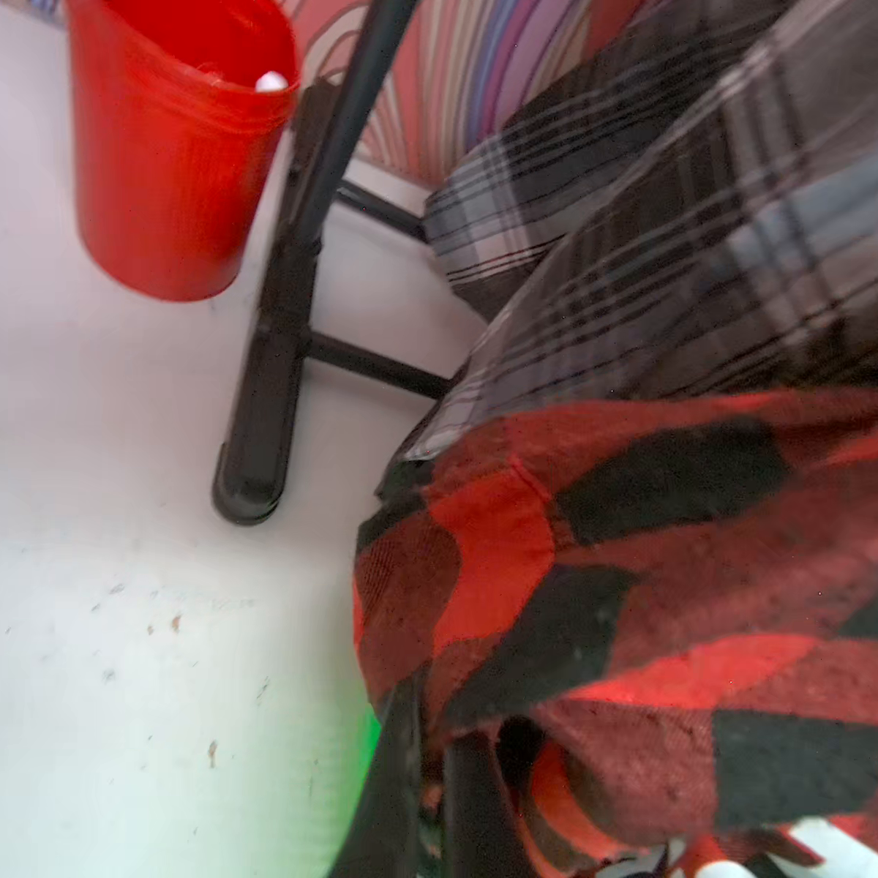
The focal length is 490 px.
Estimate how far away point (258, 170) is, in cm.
27.7
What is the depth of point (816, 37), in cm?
15.2
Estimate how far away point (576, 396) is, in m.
0.201
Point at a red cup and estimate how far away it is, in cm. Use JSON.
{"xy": [179, 129], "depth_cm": 23.5}
